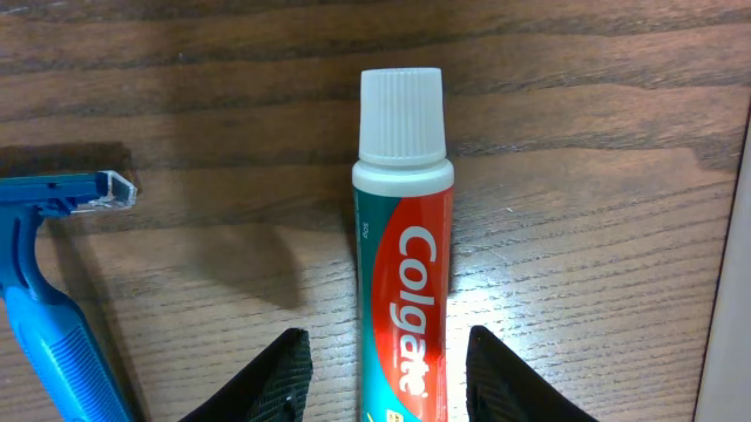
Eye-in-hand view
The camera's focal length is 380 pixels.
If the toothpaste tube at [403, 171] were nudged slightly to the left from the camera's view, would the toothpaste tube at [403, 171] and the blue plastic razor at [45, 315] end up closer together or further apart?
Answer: closer together
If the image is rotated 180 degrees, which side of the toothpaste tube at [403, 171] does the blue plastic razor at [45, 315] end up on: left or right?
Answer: right
